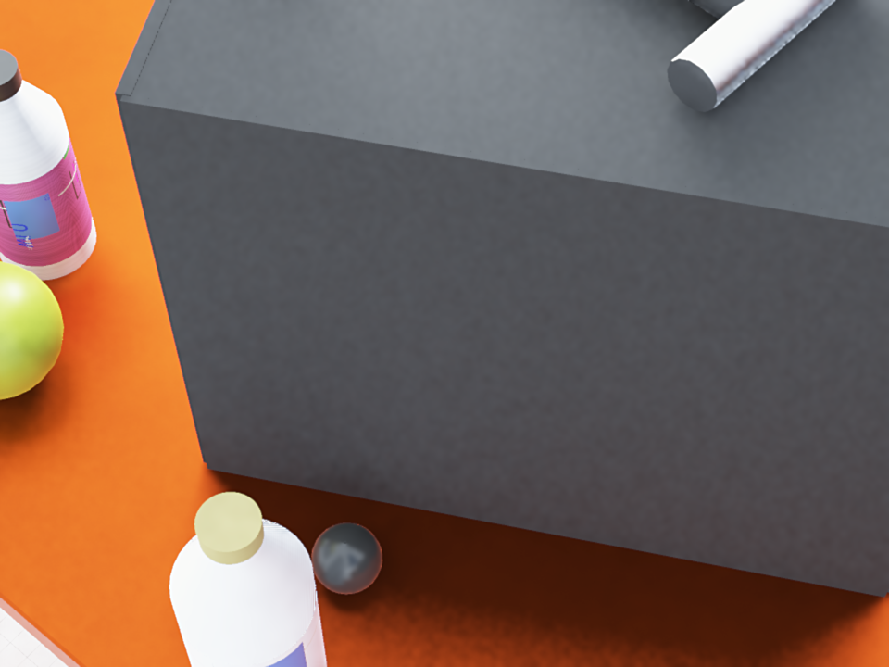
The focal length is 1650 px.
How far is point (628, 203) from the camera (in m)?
0.698
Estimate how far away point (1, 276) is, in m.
0.969
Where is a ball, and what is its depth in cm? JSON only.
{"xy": [346, 558], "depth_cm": 90.8}
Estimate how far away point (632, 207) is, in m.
0.700
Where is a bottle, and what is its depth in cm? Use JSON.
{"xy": [245, 591], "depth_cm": 75.4}
